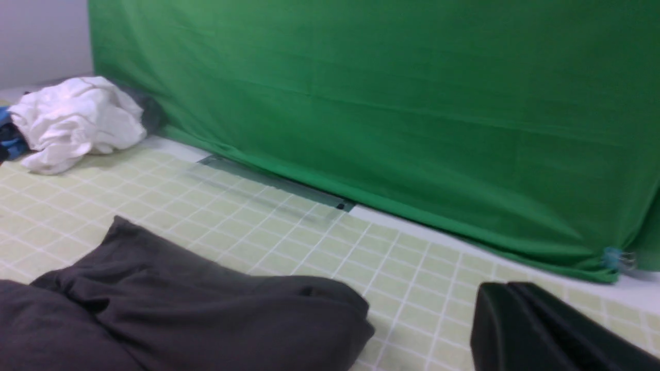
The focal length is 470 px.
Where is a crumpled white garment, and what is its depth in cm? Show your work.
Location: (78, 121)
Edges: (25, 139), (135, 101)
Span in pixels = sqrt((135 - 25)**2 + (139 - 101)**2) = 116 px
Physical span ~ 19.9 cm
Depth = focal length * physical span / span in pixels = 470 * 19.9 / 116 = 80.6 cm
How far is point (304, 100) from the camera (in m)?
0.791
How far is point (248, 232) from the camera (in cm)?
68.4
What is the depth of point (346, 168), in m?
0.806
